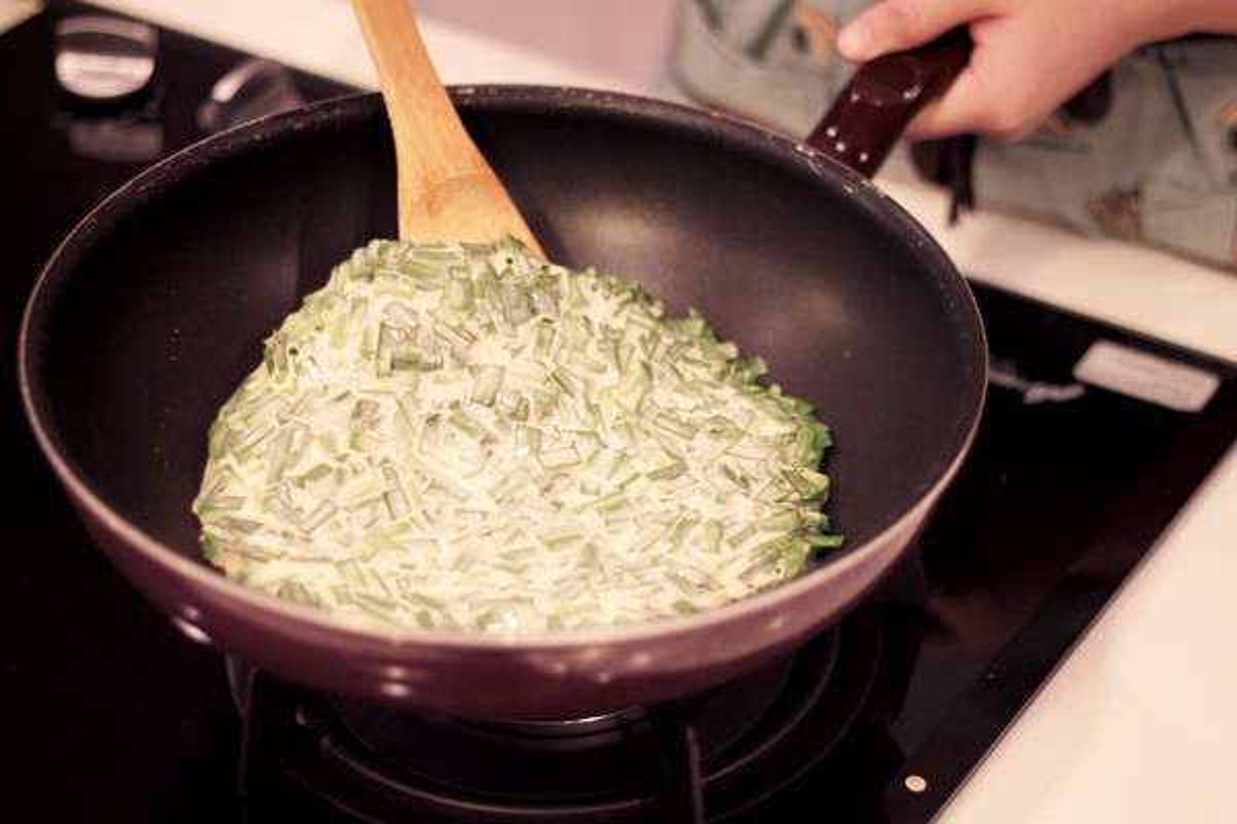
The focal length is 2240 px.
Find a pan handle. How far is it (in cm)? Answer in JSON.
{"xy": [887, 101], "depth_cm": 69.7}
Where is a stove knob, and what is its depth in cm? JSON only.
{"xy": [248, 95], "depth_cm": 88.1}
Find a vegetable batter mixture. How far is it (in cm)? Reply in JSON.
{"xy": [504, 452], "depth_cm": 64.6}
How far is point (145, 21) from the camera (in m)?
0.93
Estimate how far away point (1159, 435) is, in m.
0.75
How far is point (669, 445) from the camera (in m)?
0.66
